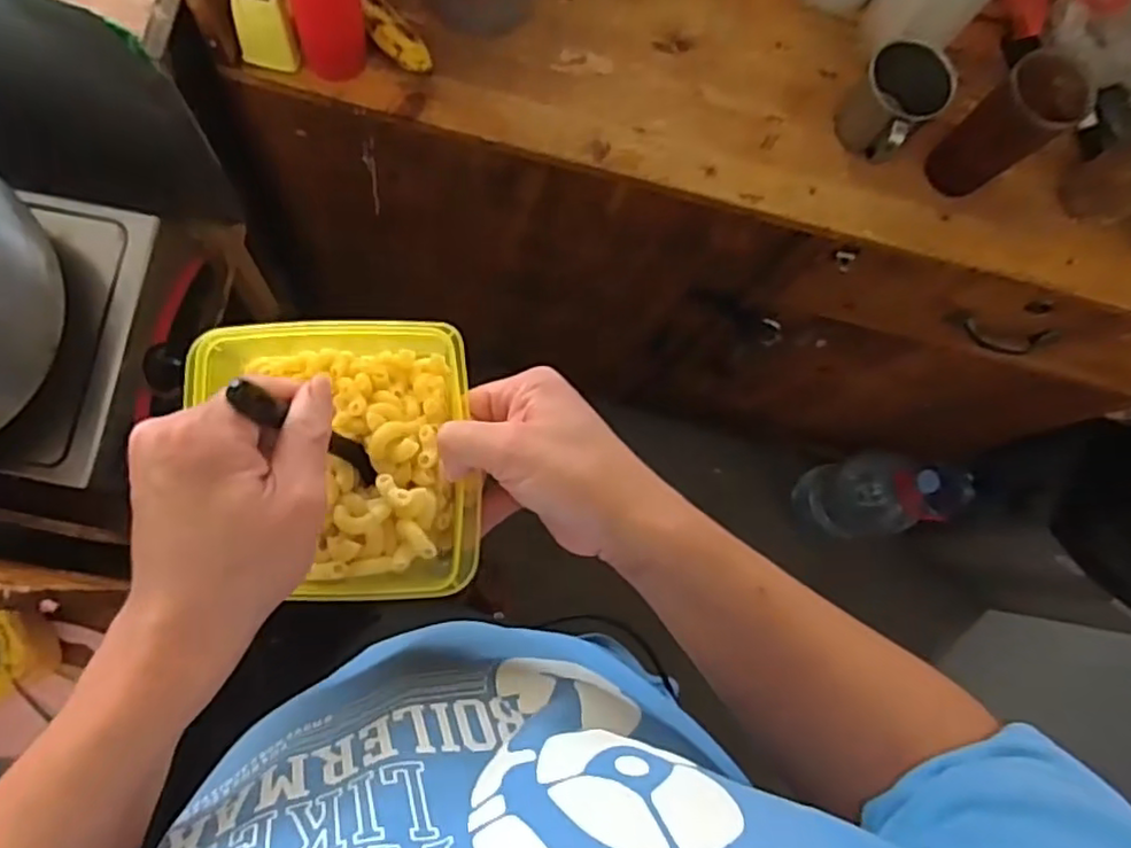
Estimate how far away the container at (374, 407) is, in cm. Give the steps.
Opposite edges: (183, 405), (468, 405)
Physical size ≈ 15.1 cm
Size in pixels = 468 − 183 = 285 px
Focal length ≈ 730 px
Distance = focal length × physical size ÷ size in pixels = 730 × 15.1 ÷ 285 = 38.7 cm
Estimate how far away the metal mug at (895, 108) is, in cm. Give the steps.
Opposite edges: (934, 49), (857, 156)
Physical size ≈ 13.4 cm
Size in pixels = √((934 − 857)² + (156 − 49)²) = 132 px
Distance = focal length × physical size ÷ size in pixels = 730 × 13.4 ÷ 132 = 74.1 cm
